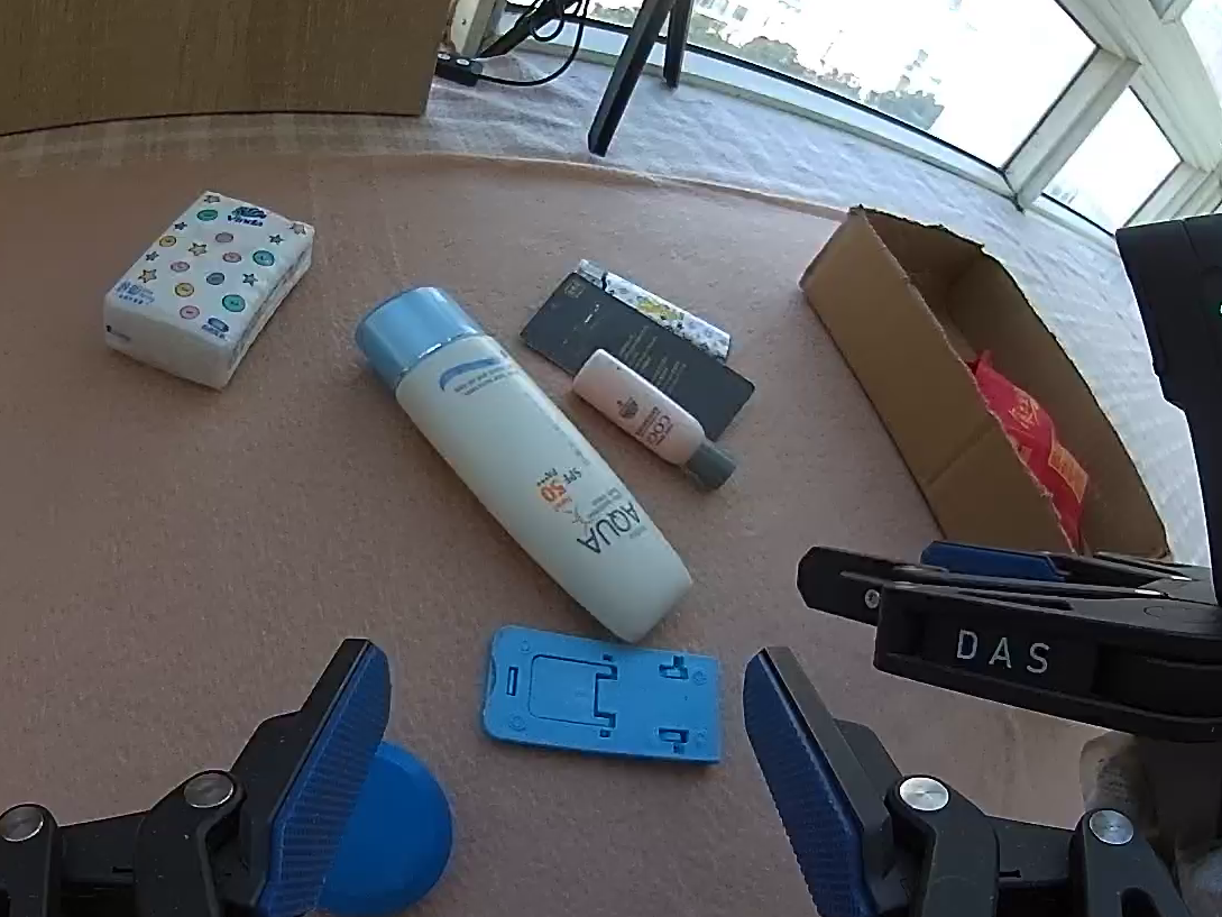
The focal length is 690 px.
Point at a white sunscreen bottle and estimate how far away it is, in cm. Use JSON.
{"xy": [466, 395], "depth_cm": 22.3}
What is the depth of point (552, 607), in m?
0.222
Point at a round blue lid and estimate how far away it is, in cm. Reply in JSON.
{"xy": [392, 855], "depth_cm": 15.1}
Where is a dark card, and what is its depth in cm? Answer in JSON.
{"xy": [578, 319], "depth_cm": 29.5}
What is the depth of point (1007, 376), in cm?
41.6
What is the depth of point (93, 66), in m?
0.252
